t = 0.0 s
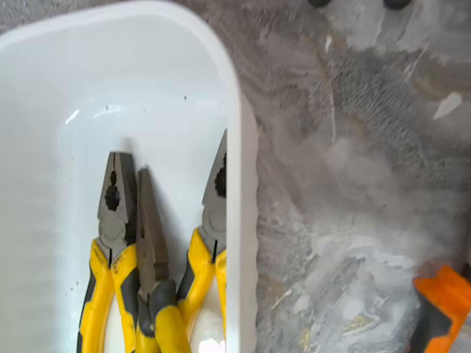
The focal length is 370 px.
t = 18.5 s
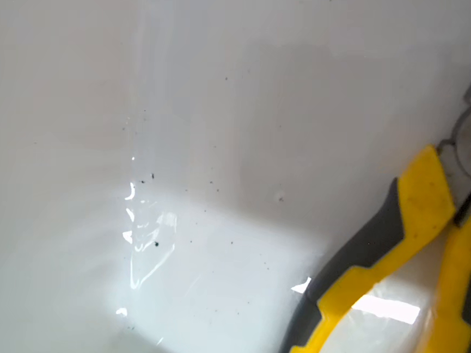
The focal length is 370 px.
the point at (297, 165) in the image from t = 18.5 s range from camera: 13 cm
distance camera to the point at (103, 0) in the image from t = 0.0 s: 25 cm
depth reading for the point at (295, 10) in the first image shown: 20 cm
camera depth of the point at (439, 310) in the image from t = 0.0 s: 15 cm
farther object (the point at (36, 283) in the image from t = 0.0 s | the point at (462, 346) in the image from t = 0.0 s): The point at (36, 283) in the image from t = 0.0 s
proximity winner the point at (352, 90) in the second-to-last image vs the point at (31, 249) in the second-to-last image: The point at (352, 90) in the second-to-last image
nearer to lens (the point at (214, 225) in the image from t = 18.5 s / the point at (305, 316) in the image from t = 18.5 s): The point at (305, 316) in the image from t = 18.5 s
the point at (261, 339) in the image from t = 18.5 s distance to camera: 15 cm
